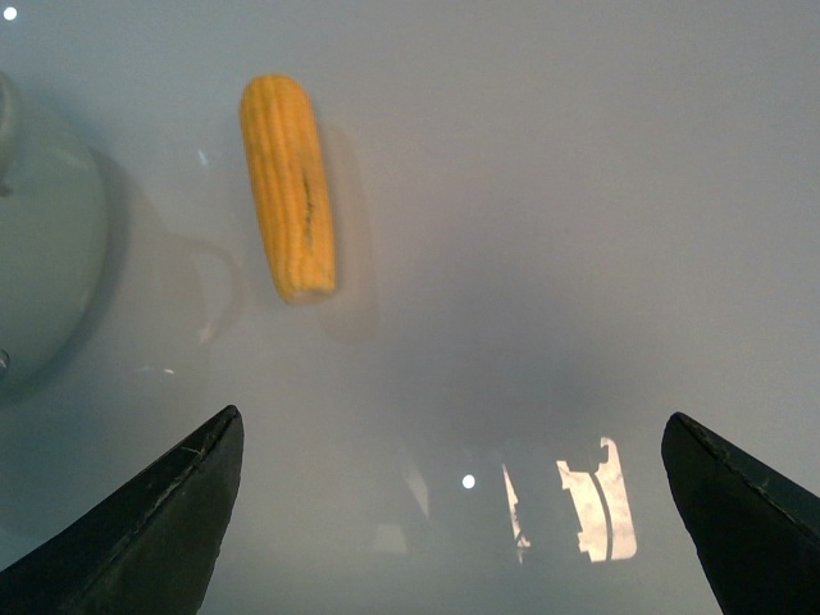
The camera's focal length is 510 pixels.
Check whether the width of the corn at column 283, row 153 is under 8 centimeters. Yes.
Quick question, how long is the corn at column 283, row 153? I'd put the corn at column 283, row 153 at 15.1 centimeters.
